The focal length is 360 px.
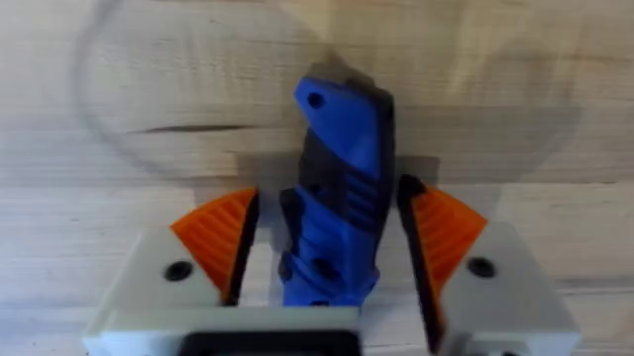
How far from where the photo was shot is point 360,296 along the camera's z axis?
202 mm

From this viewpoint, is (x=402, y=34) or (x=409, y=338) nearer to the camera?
(x=402, y=34)

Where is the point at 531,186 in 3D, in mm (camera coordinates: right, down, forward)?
(126, 8, 218)

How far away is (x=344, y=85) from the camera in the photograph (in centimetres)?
15.9

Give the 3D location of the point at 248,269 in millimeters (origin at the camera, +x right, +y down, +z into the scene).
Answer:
(-46, 61, 228)

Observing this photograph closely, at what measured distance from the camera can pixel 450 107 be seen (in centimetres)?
19.1

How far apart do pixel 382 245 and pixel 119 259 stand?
161mm

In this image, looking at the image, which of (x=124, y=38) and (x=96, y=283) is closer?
(x=124, y=38)

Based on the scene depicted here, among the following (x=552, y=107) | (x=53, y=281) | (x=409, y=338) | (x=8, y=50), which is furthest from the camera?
(x=409, y=338)

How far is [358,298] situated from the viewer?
7.95 inches

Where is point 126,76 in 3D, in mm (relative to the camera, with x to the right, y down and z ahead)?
(-92, -45, 170)

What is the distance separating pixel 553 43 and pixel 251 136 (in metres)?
0.159

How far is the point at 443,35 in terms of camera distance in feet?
0.569

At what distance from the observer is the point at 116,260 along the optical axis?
21.8 centimetres

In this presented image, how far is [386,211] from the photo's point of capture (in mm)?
200

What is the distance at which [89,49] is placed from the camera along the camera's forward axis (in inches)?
6.44

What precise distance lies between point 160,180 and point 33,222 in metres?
0.077

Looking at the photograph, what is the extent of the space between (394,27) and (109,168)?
0.161 metres

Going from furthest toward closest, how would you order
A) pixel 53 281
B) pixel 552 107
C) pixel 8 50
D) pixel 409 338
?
1. pixel 409 338
2. pixel 53 281
3. pixel 552 107
4. pixel 8 50

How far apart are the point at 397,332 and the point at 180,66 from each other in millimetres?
230

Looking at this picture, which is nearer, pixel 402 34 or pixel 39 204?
pixel 402 34

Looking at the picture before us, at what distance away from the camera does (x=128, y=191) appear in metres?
0.197

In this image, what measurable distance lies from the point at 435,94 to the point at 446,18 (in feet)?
0.119
